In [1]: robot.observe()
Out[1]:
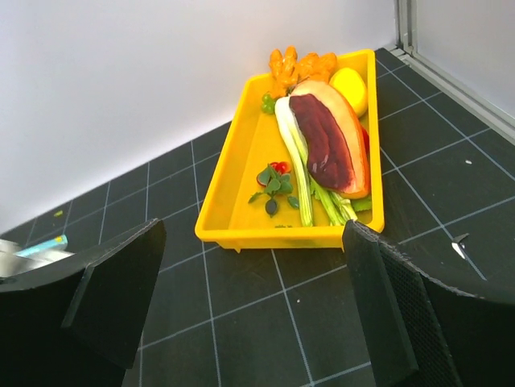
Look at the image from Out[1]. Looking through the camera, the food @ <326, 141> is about 17 inches away.
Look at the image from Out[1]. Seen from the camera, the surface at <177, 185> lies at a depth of 24 inches.
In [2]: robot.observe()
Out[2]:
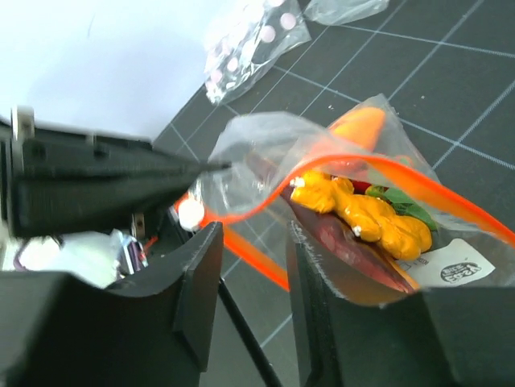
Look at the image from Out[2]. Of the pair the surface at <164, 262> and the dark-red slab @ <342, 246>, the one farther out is the dark-red slab @ <342, 246>.
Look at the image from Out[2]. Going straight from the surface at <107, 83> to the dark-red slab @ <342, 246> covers 25 inches.
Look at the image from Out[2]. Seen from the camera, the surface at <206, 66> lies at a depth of 23 inches.
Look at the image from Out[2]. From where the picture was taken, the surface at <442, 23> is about 15 inches away.
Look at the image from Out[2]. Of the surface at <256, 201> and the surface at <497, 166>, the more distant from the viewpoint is the surface at <497, 166>.
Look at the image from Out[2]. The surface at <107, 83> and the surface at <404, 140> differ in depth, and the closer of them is the surface at <404, 140>.
